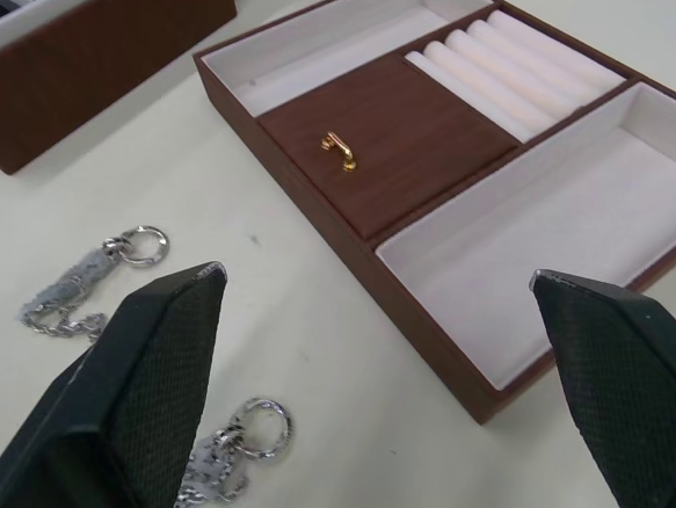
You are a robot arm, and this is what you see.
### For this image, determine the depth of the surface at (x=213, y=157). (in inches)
9.0 inches

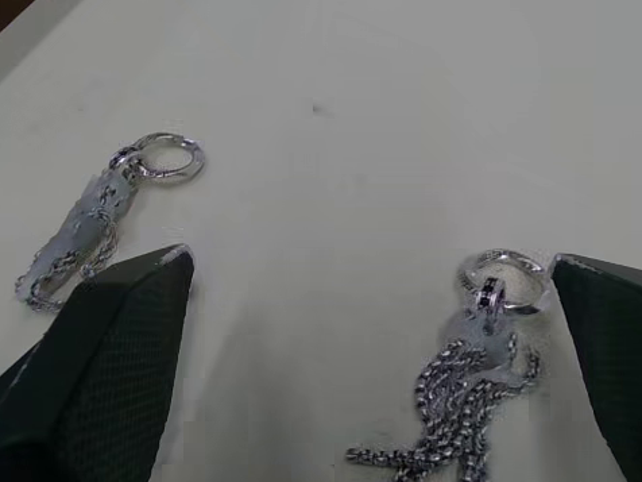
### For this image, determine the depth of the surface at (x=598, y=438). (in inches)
3.9 inches

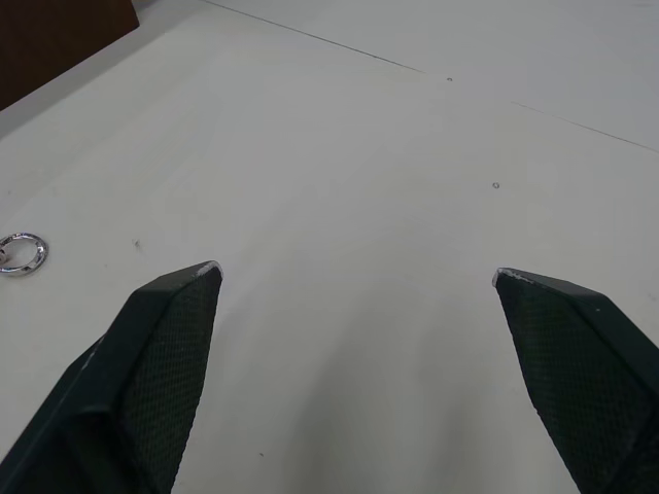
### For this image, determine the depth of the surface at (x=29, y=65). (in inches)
8.9 inches

